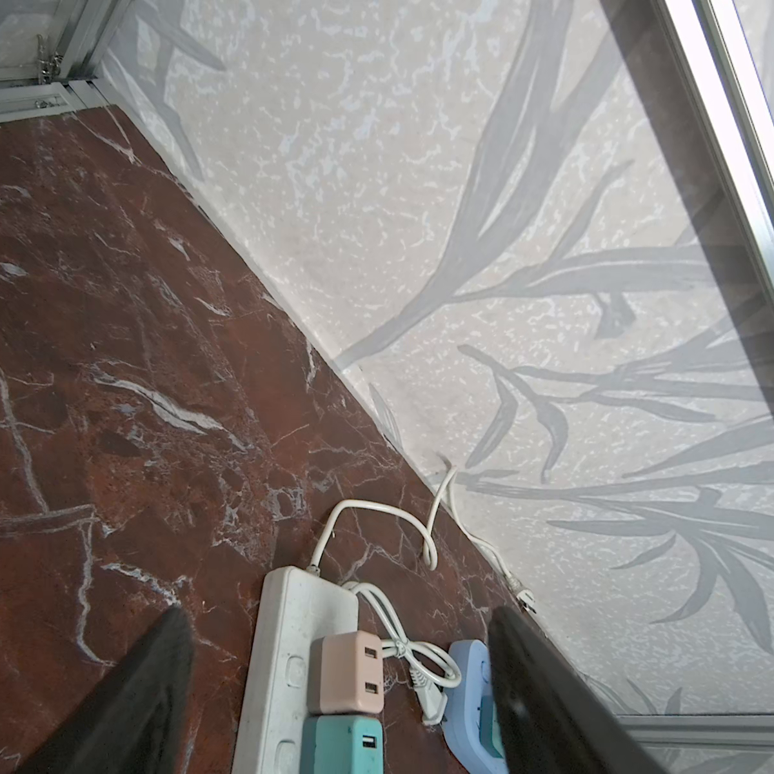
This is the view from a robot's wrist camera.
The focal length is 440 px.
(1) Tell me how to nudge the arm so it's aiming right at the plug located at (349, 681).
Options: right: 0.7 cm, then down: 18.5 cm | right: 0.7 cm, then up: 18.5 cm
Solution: right: 0.7 cm, then down: 18.5 cm
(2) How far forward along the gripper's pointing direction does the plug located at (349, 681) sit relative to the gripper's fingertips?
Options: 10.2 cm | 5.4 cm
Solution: 10.2 cm
